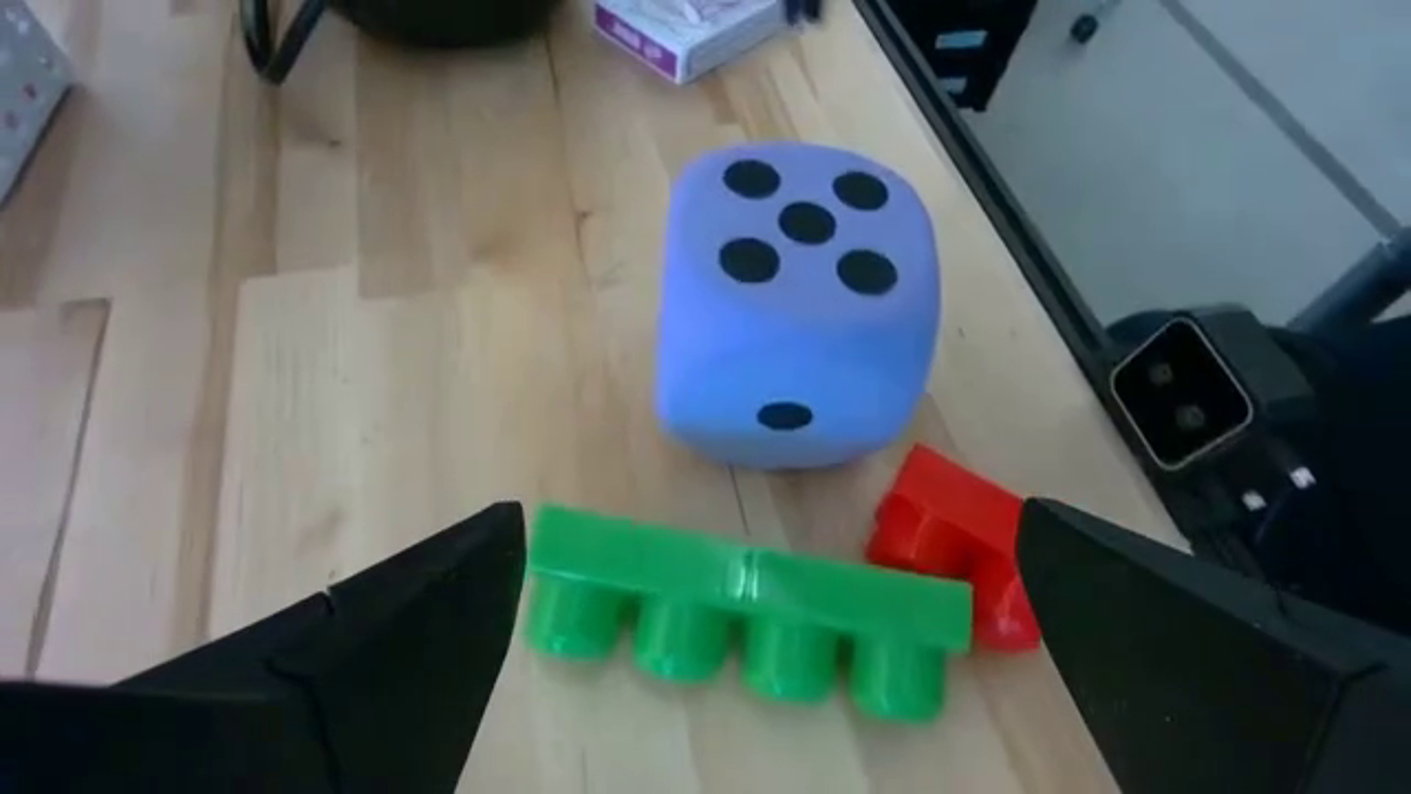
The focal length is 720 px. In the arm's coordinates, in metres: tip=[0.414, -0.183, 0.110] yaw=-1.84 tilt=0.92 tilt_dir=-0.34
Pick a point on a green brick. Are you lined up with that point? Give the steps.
Green brick: at (750, 607)
Spot straight below the gripper: (710, 679)
Gap right in the picture ≈ 0.010 m
Gap up in the picture ≈ 0.017 m
Picture right, in the arm's axes = (cos(yaw), sin(yaw)) = (cos(-1.84), sin(-1.84)) = (-0.266, -0.964)
Picture up, in the arm's axes = (-sin(yaw), cos(yaw)) = (0.964, -0.266)
Move = gap right × picture right + gap up × picture up = 0.010 × (-0.266, -0.964) + 0.017 × (0.964, -0.266) = (0.014, -0.014) m
Goal = tip + move = (0.414, -0.183) + (0.014, -0.014) = (0.428, -0.197) m
Length of the move = √(0.014² + (-0.014)²) = 0.01980 m
Lined up (within 0.02 m)? 0.01980 < 0.02, so yes
